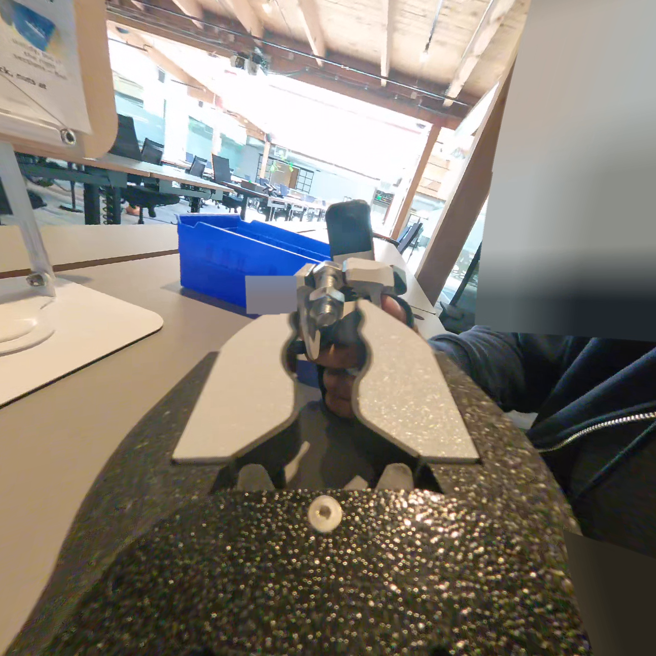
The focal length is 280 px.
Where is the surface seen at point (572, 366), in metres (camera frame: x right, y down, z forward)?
(0.256, 0.040, 0.288)

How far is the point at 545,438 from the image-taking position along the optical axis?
0.28m

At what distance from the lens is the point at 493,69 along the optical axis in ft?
13.26

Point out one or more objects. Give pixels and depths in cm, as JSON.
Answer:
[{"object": "table", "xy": [106, 408], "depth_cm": 19.7}, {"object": "blue bin", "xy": [227, 263], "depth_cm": 38.3}, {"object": "bolt", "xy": [322, 299], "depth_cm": 13.2}]

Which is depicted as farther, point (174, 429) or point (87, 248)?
point (87, 248)

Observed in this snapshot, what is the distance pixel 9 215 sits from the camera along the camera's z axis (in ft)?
7.44

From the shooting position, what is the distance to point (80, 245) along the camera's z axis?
1.444ft

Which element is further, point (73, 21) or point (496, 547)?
point (73, 21)

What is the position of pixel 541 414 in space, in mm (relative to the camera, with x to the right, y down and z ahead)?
(243, 98, 312)

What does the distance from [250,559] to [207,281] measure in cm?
40.7

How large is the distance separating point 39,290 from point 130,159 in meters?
2.97

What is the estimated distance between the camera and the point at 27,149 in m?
0.28

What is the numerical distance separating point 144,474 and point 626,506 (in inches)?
12.03

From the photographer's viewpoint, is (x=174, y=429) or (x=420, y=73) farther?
(x=420, y=73)

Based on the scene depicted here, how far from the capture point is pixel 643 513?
190 mm

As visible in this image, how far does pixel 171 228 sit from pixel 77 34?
0.49 m

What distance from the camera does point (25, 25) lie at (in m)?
0.22

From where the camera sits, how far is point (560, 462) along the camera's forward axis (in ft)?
0.84
